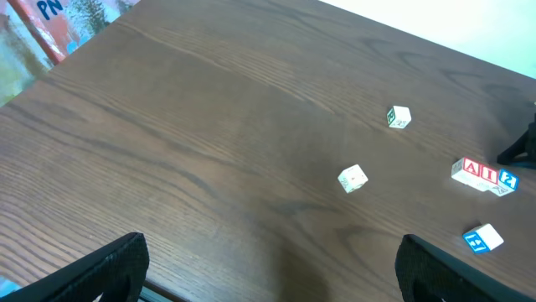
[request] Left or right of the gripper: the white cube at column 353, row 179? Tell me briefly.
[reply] Right for the white cube at column 353, row 179.
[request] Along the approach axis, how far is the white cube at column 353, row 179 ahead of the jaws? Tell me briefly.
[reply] 292mm ahead.
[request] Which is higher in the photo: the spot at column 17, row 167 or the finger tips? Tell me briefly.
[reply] The spot at column 17, row 167 is higher in the photo.
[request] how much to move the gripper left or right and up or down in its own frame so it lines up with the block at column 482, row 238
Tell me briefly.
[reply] Move the gripper 313mm right and 218mm down.
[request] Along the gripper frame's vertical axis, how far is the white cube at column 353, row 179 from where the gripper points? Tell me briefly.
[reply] It's 154mm down in the gripper's frame.
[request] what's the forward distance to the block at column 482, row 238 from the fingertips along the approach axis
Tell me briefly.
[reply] 229mm ahead.
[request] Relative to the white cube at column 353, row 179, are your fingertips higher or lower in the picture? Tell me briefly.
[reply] The fingertips are lower in the picture.
